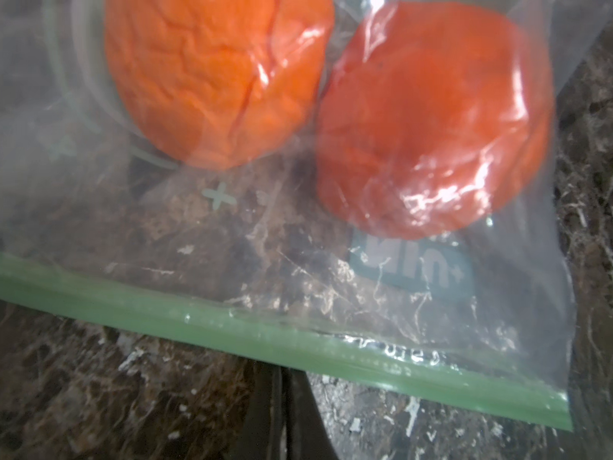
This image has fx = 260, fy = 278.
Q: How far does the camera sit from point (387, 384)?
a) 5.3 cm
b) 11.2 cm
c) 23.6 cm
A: b
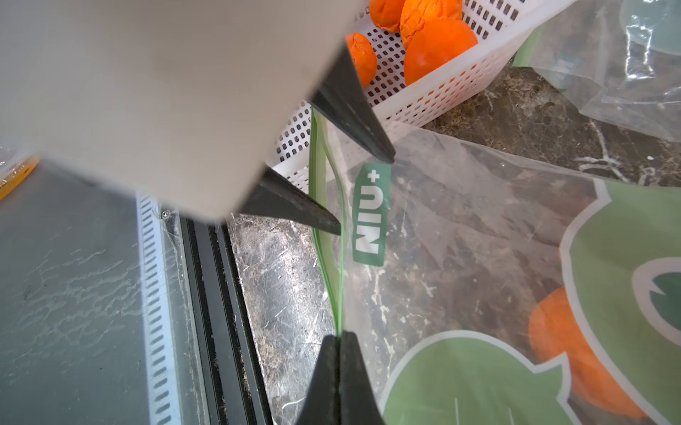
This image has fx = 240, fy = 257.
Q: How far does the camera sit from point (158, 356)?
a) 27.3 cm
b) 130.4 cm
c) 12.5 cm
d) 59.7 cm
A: a
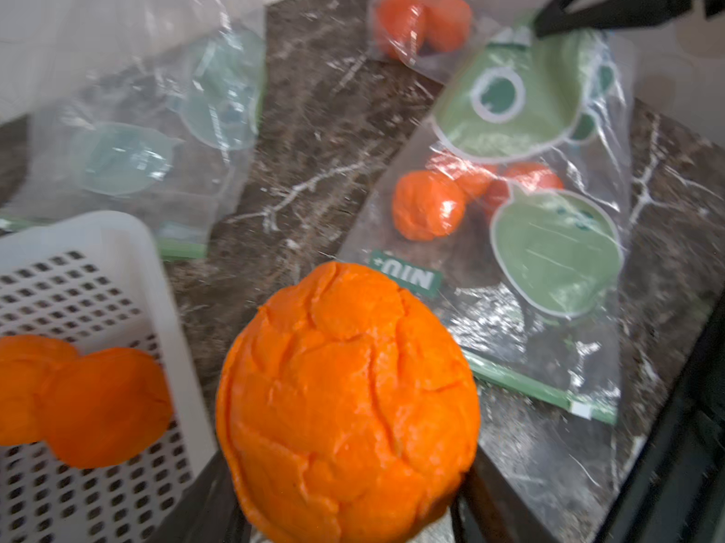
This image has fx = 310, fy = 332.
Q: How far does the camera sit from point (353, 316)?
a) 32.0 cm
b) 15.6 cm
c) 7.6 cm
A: c
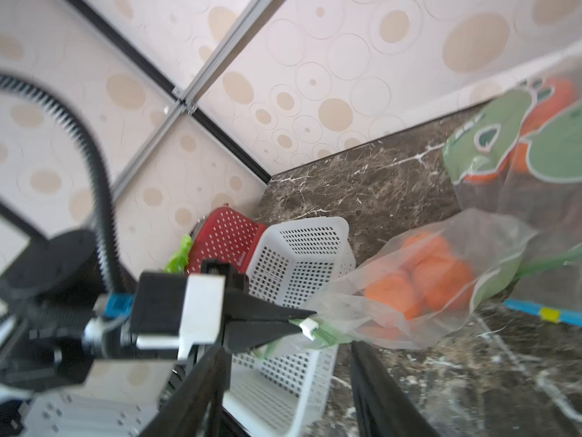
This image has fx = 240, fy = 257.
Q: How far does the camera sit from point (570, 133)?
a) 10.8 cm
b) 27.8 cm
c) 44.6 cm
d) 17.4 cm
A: b
